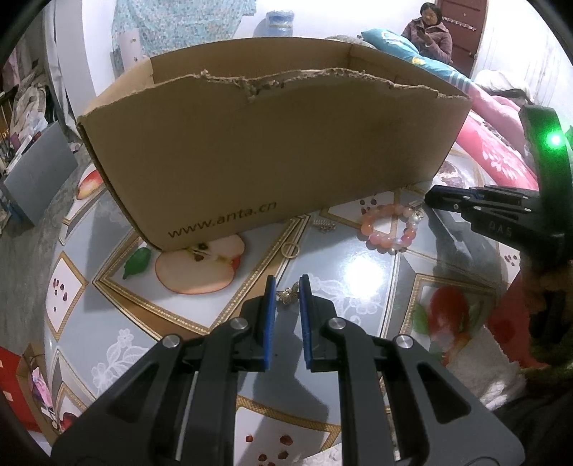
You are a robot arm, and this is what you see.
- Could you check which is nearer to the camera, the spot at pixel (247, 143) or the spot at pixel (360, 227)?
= spot at pixel (247, 143)
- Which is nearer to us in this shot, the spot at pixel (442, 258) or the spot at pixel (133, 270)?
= spot at pixel (133, 270)
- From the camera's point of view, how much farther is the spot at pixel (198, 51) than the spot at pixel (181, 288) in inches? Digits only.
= 2.4
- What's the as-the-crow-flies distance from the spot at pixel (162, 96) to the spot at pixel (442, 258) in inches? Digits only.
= 8.6
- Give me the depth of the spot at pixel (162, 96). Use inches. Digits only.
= 2.6
